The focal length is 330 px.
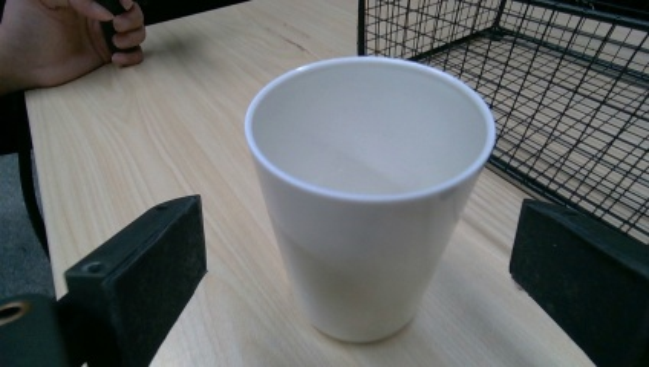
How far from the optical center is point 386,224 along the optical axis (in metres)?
0.082

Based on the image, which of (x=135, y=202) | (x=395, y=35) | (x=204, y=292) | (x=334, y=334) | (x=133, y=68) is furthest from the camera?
(x=395, y=35)

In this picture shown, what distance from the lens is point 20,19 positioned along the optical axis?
276mm

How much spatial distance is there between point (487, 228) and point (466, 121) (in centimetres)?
10.9

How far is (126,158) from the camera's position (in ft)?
0.810

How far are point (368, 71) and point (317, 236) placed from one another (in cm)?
6.9

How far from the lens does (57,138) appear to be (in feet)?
0.876

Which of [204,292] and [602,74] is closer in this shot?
[204,292]

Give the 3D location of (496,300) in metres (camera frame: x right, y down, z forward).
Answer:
(0.085, 0.058, 0.163)

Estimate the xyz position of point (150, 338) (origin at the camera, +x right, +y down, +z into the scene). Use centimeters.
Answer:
(-3.5, 3.1, 6.6)

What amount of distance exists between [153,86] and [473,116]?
1.031 feet

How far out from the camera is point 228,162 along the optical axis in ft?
0.788

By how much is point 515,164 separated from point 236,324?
20.4 cm

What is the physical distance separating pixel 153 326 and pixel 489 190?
205mm

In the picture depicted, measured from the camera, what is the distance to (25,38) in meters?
0.286

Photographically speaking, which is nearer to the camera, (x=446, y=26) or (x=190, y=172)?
(x=190, y=172)

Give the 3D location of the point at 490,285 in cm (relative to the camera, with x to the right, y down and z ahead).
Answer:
(8.5, 5.2, 16.8)

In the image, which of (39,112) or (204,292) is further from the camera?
(39,112)

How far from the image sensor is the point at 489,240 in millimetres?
187

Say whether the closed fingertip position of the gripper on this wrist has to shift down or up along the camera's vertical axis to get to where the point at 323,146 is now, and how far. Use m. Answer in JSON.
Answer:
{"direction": "up", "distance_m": 0.022}

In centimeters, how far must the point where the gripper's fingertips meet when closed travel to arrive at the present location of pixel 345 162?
3.9

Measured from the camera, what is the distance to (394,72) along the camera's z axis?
4.84 inches

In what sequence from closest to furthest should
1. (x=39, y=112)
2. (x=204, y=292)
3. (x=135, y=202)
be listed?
(x=204, y=292), (x=135, y=202), (x=39, y=112)

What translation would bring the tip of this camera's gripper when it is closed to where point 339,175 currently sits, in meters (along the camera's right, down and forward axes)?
(-0.002, -0.010, 0.038)

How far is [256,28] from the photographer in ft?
1.383

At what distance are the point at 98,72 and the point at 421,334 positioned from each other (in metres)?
0.389

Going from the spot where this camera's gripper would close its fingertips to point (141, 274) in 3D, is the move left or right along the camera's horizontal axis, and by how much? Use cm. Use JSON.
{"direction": "left", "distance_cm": 4.4}
